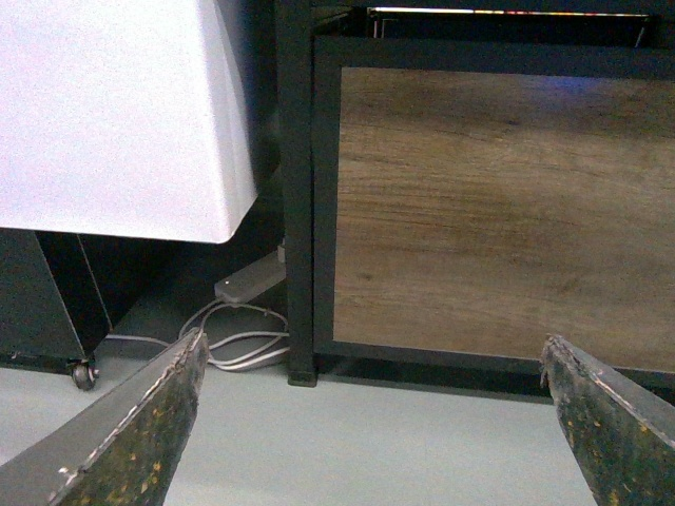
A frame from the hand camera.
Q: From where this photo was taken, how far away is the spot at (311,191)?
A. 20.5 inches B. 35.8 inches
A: A. 20.5 inches
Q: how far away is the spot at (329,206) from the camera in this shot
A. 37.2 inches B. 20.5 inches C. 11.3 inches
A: B. 20.5 inches
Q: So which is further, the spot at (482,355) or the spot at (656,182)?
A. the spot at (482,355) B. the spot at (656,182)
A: A. the spot at (482,355)
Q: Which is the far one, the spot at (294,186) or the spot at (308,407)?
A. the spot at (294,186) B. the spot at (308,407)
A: B. the spot at (308,407)
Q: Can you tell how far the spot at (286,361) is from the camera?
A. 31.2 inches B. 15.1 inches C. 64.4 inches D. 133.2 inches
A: A. 31.2 inches
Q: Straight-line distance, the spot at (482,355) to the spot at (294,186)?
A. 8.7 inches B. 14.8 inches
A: B. 14.8 inches
